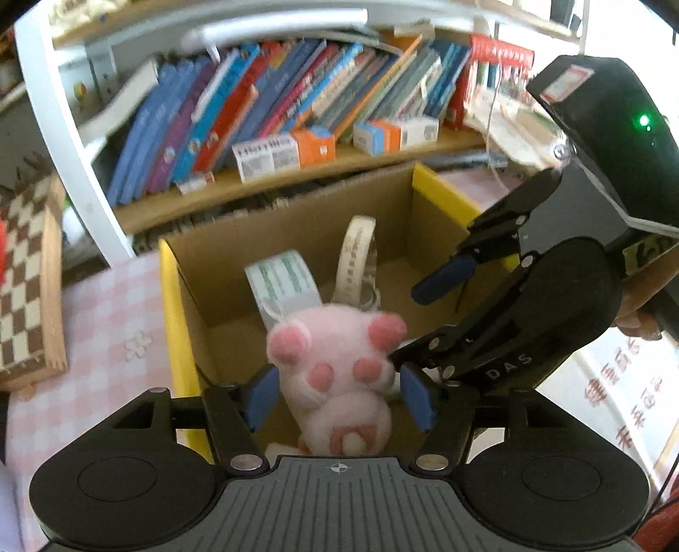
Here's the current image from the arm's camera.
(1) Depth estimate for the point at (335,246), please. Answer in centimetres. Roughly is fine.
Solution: 30 cm
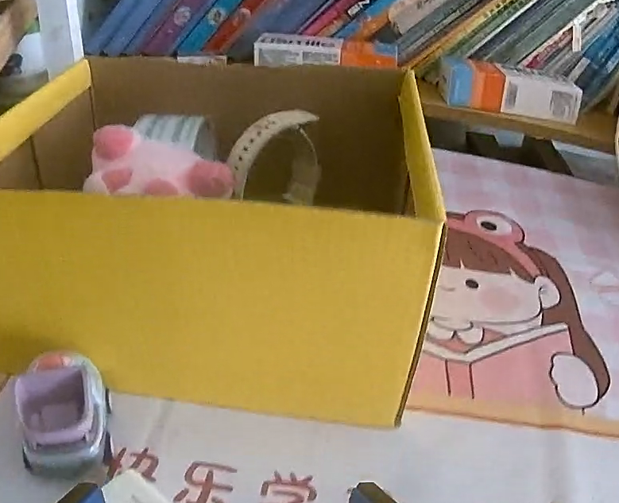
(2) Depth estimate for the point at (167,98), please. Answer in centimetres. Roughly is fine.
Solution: 41 cm
